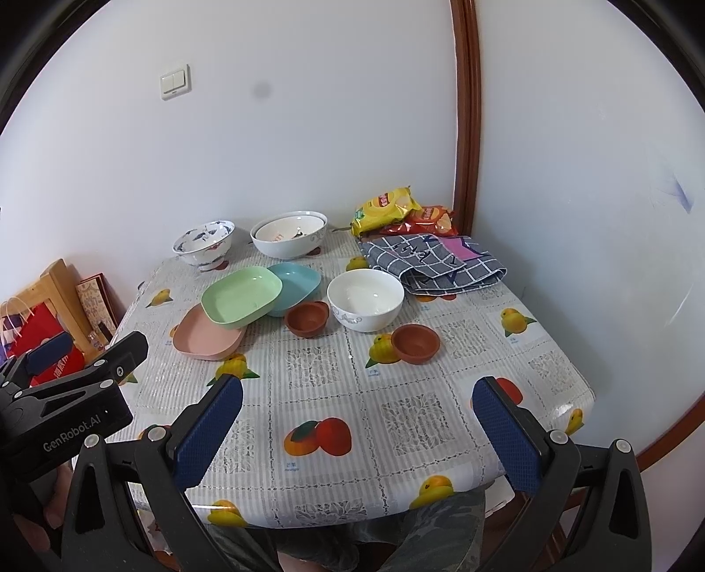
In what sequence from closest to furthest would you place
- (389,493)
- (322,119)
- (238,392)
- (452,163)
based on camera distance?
(238,392), (389,493), (322,119), (452,163)

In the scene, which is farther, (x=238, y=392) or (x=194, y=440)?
(x=238, y=392)

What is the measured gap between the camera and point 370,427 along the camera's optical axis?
0.309m

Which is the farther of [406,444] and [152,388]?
[152,388]

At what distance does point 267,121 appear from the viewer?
22.40 inches

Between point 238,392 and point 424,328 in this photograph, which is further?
point 424,328

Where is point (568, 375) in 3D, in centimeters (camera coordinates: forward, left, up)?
(33.2, -34.3, -12.3)

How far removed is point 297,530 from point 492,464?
0.806 ft

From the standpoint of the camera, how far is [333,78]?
0.531 meters

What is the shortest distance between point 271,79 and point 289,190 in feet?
1.077

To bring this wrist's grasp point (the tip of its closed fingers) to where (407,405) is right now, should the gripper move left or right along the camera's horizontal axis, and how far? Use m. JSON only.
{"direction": "right", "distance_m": 0.063}

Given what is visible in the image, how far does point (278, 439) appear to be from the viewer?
0.972 feet

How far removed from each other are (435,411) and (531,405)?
5.63 inches

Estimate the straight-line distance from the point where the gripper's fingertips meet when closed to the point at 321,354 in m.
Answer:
0.285

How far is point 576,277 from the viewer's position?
43.0 centimetres

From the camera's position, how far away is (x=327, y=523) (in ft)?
0.751

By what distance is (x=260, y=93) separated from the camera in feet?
1.695

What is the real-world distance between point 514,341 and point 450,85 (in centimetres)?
72.0

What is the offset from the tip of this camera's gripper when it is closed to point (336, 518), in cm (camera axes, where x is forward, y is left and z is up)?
(9.9, 2.5, -20.6)

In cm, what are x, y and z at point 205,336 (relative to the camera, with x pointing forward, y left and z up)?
(43.1, 27.5, -6.5)

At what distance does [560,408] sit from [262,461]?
41.1 centimetres

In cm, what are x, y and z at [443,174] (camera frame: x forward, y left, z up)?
(74.9, -26.3, 38.9)

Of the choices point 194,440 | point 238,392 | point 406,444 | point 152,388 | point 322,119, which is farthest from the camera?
point 322,119

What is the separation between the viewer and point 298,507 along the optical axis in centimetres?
22.8

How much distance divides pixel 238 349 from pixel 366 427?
246mm

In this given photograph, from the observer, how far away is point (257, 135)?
0.585 m

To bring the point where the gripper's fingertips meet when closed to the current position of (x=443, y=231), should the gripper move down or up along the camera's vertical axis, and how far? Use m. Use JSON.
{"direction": "up", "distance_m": 0.202}
